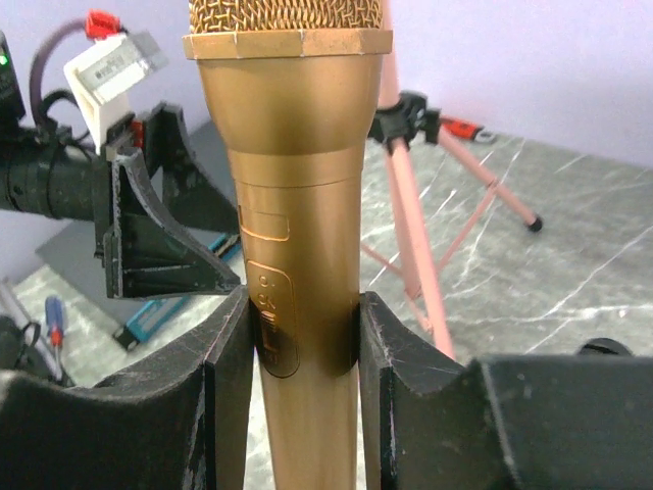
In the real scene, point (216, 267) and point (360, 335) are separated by 19.7 cm, point to point.
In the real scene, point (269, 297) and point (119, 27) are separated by 23.8 cm, point to point.
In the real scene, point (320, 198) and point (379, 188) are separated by 60.7 cm, point to point.
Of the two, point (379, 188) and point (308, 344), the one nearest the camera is point (308, 344).
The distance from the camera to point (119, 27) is 27.0 cm.
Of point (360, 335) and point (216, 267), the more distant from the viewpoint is point (216, 267).
